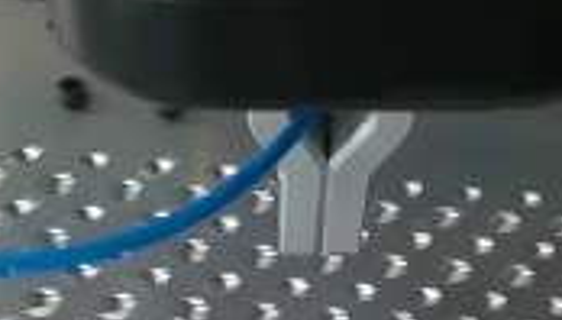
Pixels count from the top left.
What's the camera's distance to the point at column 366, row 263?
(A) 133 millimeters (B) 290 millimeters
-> B
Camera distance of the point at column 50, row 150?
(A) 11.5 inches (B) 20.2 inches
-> A
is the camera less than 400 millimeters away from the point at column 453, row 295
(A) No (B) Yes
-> B
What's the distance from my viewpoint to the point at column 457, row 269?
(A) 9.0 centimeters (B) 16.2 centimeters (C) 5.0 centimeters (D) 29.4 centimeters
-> D
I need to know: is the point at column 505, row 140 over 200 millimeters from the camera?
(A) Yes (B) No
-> A
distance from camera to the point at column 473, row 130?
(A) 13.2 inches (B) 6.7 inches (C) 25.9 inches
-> A
